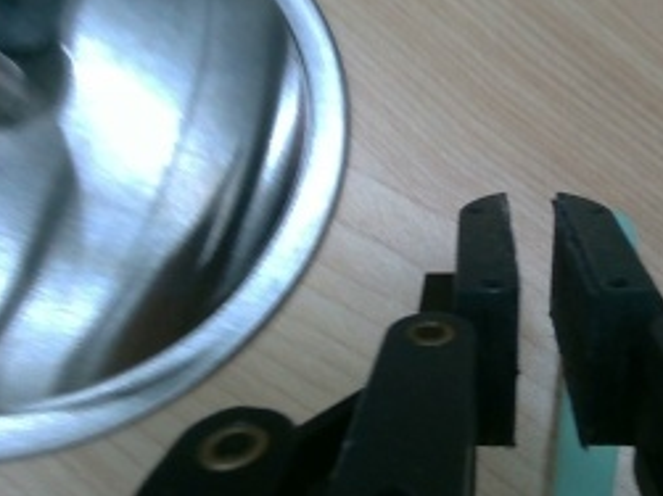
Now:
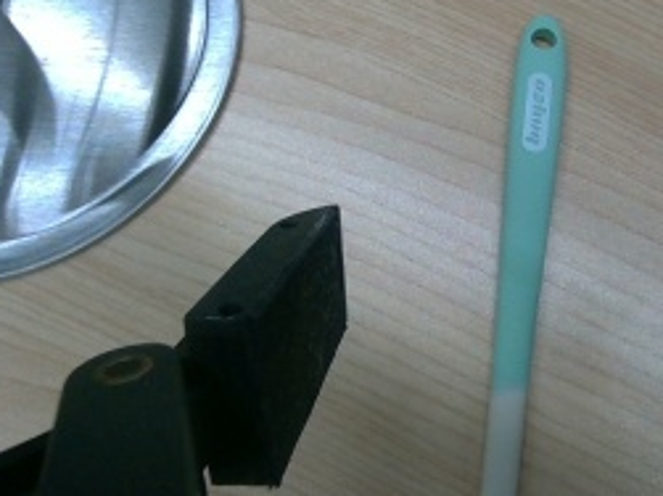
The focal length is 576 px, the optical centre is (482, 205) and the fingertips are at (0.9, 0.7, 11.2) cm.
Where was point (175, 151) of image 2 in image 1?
[219, 340]
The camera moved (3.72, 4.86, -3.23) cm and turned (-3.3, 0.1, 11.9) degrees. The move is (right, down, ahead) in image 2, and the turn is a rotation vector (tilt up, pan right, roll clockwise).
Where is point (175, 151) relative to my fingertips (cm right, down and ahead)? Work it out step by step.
Same point in image 1: (219, 340)
Lens distortion: small
Without the rotation = (219, 340) rotated by (3.3, -0.1, -11.9) degrees = (251, 356)
Shift in y = 356 − 151 = 205 px
Pixels from centre = 356 − 205 = 151 px
Depth = (focal length × move down − pixels from centre × move ahead) ÷ shift = (576 × 4.86 − 151 × (-3.23)) ÷ 205 = (2799.36 − (-487.73)) ÷ 205 = 3287.09 ÷ 205 = 16.0 cm
Right of the camera = (x − centre x) × depth ÷ focal length = (175 − 482) × 16.0 ÷ 576 = -8.5 cm
Down from the camera = (y − centre y) × depth ÷ focal length = (151 − 205) × 16.0 ÷ 576 = -1.5 cm
Offset = (right, down, depth) − fingertips = (-8.5, -1.5, 16.0) − (0.9, 0.7, 11.2) = (-9.4, -2.2, 4.8) cm
Between the fingers? no
